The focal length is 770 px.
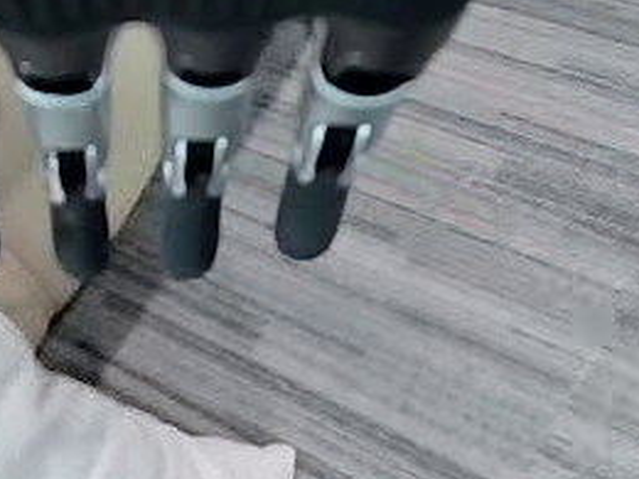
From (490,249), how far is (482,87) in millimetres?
151

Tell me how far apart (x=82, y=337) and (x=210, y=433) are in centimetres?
14.0

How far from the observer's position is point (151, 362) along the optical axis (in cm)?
60.8

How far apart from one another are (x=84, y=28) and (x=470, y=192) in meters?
0.602

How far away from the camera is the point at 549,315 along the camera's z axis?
24.16 inches

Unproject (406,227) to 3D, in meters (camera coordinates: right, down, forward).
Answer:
(0.066, -0.007, 0.657)

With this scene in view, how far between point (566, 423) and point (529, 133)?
24.0cm

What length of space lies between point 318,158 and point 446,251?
49.8cm

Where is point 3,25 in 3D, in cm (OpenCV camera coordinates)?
(-3.3, -2.3, 8.3)

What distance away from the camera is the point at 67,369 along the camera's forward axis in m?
0.606

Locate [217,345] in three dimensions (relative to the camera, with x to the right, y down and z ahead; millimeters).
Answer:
(-79, 82, 613)

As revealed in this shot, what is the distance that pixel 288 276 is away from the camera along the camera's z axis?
640 mm

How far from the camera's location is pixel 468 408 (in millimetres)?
581

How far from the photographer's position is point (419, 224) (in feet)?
2.160

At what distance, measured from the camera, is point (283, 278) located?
639 mm

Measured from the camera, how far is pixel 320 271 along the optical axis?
0.640 m

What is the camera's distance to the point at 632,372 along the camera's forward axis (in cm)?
59.0

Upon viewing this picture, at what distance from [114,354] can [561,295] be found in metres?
0.338

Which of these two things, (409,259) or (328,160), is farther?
(409,259)
